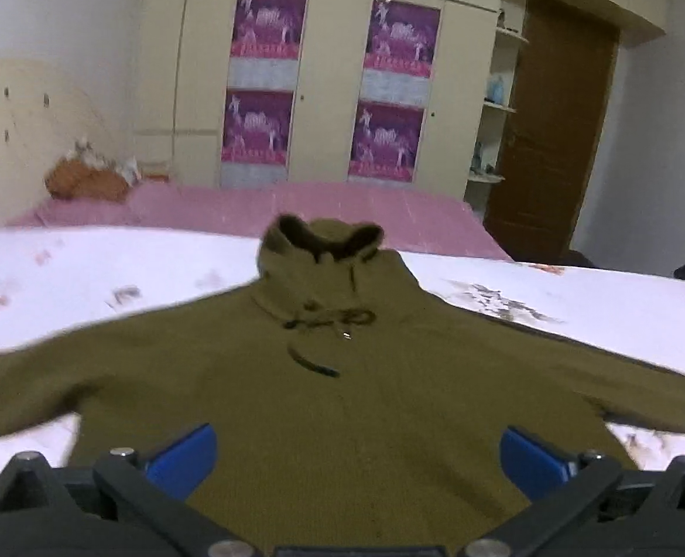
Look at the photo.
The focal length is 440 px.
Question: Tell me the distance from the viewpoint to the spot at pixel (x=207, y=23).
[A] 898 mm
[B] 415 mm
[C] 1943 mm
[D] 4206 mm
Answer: [C] 1943 mm

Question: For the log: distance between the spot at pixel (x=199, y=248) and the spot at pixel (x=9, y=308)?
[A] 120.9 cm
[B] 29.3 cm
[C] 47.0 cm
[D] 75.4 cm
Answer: [B] 29.3 cm

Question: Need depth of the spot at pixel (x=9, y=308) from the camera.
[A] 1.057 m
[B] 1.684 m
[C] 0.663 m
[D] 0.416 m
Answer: [D] 0.416 m

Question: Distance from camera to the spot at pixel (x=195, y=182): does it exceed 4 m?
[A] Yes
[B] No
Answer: [B] No

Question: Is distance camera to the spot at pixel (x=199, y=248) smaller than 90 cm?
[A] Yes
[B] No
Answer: [A] Yes

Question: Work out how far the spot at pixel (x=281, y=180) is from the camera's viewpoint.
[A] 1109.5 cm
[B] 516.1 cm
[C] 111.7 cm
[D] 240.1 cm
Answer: [D] 240.1 cm

